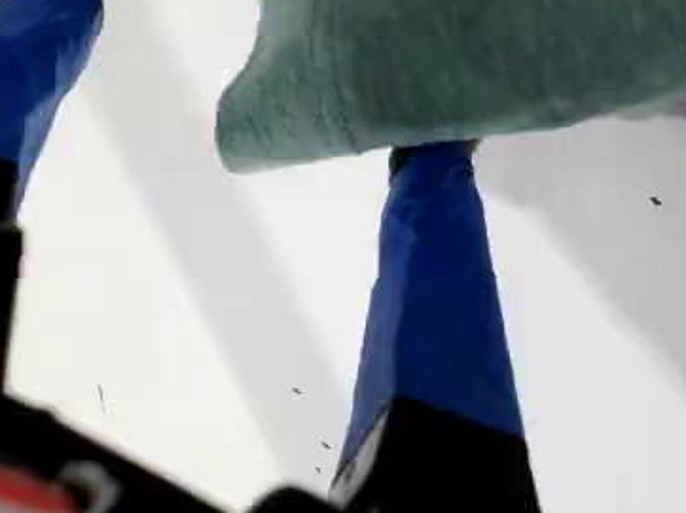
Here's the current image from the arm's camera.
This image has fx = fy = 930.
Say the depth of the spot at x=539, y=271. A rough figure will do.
19 centimeters.
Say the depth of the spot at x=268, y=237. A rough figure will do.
24 centimeters.
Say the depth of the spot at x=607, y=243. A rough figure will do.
18 centimeters.
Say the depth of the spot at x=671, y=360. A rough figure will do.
18 centimeters.
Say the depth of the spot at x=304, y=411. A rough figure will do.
26 centimeters.
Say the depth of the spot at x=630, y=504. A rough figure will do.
20 centimeters.
